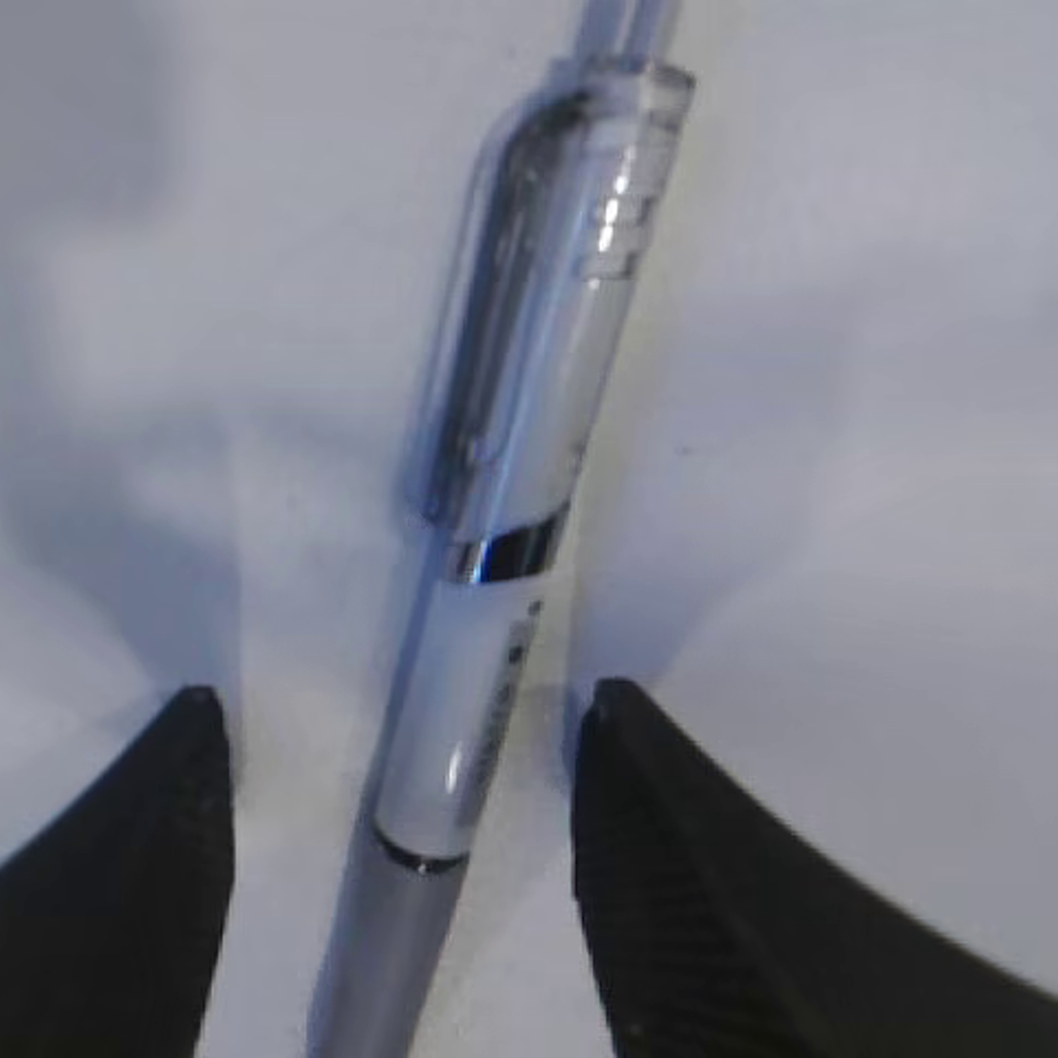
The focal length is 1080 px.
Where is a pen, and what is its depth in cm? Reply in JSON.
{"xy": [587, 159], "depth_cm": 10.0}
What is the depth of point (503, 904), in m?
0.131
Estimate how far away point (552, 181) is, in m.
0.102
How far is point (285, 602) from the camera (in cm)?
12.0
